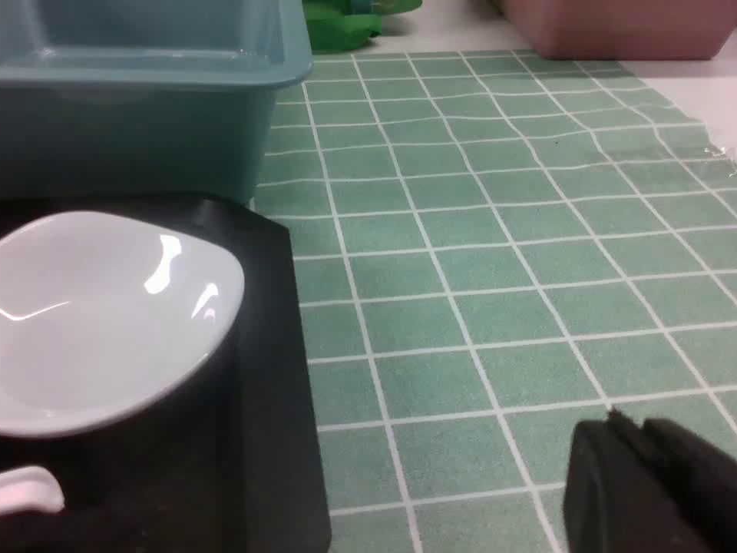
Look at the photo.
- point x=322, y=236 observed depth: 16.1 in
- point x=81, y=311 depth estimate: 13.0 in
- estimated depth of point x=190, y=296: 12.6 in
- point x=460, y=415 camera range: 12.0 in
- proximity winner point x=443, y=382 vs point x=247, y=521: point x=247, y=521
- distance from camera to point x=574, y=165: 19.0 in
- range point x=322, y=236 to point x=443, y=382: 5.1 in
